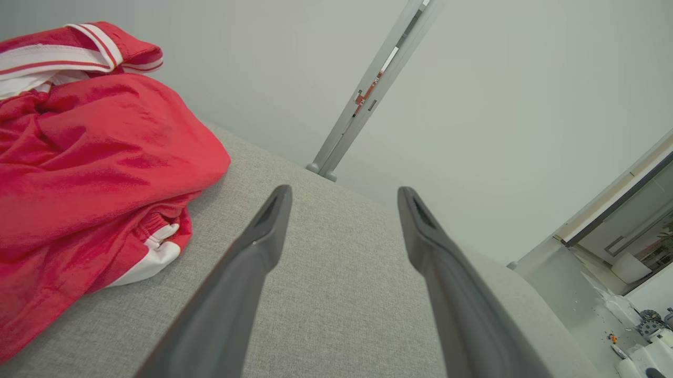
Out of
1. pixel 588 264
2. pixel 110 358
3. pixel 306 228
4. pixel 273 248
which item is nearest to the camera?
pixel 273 248

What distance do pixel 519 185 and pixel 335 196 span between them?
799 millimetres

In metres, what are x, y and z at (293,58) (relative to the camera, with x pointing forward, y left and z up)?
(0.650, 0.108, 0.314)

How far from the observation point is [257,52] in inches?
25.08

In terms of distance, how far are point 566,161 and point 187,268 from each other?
1.14 meters

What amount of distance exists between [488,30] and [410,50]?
0.20 m

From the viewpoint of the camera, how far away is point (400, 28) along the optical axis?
2.077 feet

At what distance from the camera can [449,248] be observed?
77mm

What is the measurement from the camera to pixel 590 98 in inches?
29.81

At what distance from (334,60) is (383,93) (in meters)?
0.16

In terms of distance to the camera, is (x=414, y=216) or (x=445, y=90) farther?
(x=445, y=90)

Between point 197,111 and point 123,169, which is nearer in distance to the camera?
point 123,169

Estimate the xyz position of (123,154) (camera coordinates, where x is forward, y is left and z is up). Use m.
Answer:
(0.184, 0.157, 0.020)

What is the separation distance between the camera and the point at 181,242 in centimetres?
21.5

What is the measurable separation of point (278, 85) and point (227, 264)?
0.69m

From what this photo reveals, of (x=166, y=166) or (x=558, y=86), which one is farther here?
(x=558, y=86)

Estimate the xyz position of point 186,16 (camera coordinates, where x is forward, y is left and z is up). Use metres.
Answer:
(0.586, 0.352, 0.389)

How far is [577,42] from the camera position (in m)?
0.67

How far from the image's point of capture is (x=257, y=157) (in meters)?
0.42

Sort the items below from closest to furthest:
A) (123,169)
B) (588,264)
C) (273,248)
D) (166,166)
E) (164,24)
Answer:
(273,248) → (123,169) → (166,166) → (164,24) → (588,264)

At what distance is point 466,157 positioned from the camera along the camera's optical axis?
32.76 inches

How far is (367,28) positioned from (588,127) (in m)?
0.80

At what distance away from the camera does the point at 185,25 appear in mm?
596
